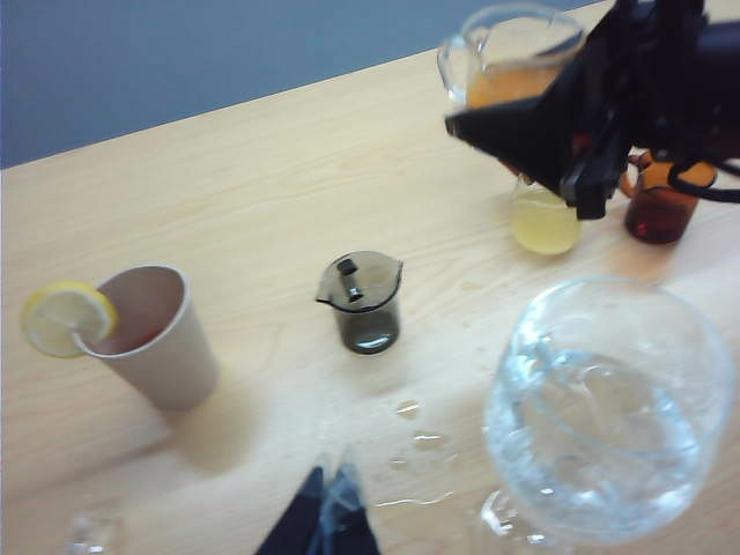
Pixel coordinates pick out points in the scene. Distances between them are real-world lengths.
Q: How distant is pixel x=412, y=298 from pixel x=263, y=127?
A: 0.330 m
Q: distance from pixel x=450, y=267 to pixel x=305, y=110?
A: 0.320 m
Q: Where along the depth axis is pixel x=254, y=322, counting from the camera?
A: 0.444 m
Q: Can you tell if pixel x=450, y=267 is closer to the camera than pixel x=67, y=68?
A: yes
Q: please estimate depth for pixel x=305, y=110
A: 0.657 m
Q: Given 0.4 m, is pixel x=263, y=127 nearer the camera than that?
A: no
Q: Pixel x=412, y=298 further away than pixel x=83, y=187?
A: no
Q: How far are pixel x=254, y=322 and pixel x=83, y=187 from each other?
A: 0.310 m
